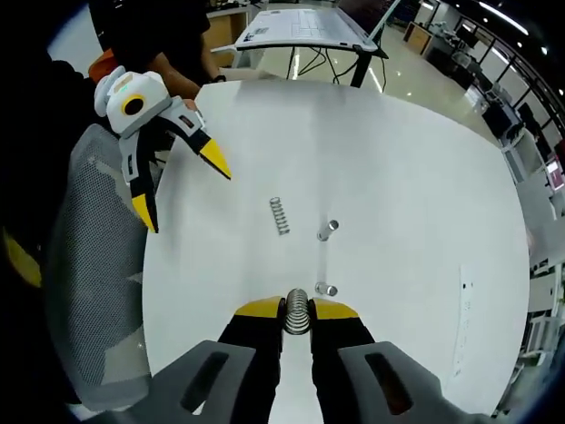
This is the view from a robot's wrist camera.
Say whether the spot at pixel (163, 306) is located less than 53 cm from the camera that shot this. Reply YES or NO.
YES
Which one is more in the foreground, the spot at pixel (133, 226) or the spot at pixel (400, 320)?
the spot at pixel (400, 320)
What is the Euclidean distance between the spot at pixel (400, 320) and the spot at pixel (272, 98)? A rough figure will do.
48 cm
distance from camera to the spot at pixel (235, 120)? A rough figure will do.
34 cm
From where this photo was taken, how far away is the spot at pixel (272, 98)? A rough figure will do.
36 cm
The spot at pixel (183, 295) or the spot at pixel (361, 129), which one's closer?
the spot at pixel (183, 295)
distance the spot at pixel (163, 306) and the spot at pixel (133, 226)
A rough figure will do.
14 cm
